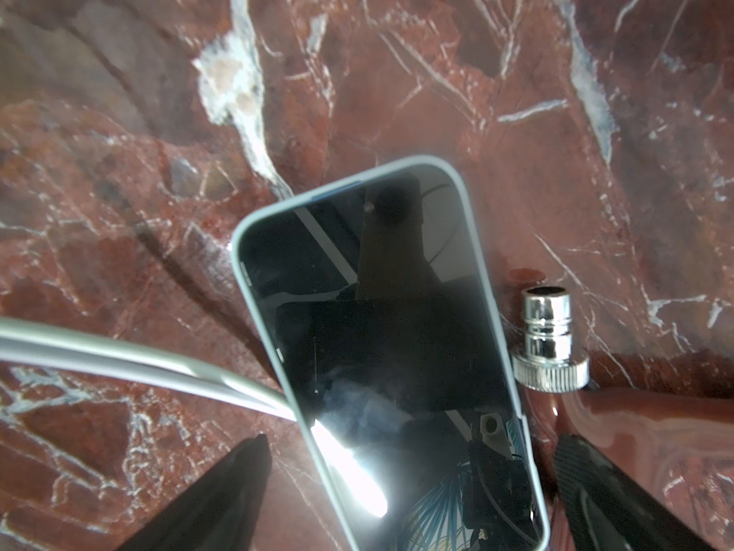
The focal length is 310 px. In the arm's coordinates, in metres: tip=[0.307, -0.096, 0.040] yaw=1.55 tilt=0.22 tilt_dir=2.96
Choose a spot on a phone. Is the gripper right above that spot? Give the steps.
Phone: at (390, 343)
Going straight down, the gripper lands at: (410, 418)
Gap right in the picture: about -0.007 m
Gap up in the picture: about 0.026 m
Picture right, in the arm's axes = (cos(yaw), sin(yaw)) = (cos(1.55), sin(1.55)) = (0.021, 1.000)
Picture up, in the arm's axes = (-sin(yaw), cos(yaw)) = (-1.000, 0.021)
Move = gap right * picture right + gap up * picture up = -0.007 * (0.021, 1.000) + 0.026 * (-1.000, 0.021) = (-0.026, -0.006) m
New position = tip + move = (0.307, -0.096) + (-0.026, -0.006) = (0.281, -0.102) m
Distance to move = sqrt((-0.026)^2 + (-0.006)^2) = 0.027 m
Lined up (within 0.02 m)? 0.027 >= 0.02, so no
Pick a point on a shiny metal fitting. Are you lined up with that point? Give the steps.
Shiny metal fitting: at (545, 339)
Going straight down, the gripper lands at: (410, 418)
Gap right in the picture: about 0.043 m
Gap up in the picture: about 0.029 m
Picture right, in the arm's axes = (cos(yaw), sin(yaw)) = (cos(1.55), sin(1.55)) = (0.021, 1.000)
Picture up, in the arm's axes = (-sin(yaw), cos(yaw)) = (-1.000, 0.021)
Move = gap right * picture right + gap up * picture up = 0.043 * (0.021, 1.000) + 0.029 * (-1.000, 0.021) = (-0.028, 0.044) m
New position = tip + move = (0.307, -0.096) + (-0.028, 0.044) = (0.279, -0.052) m
Distance to move = sqrt((-0.028)^2 + 0.044^2) = 0.052 m
Lined up (within 0.02 m)? 0.052 >= 0.02, so no
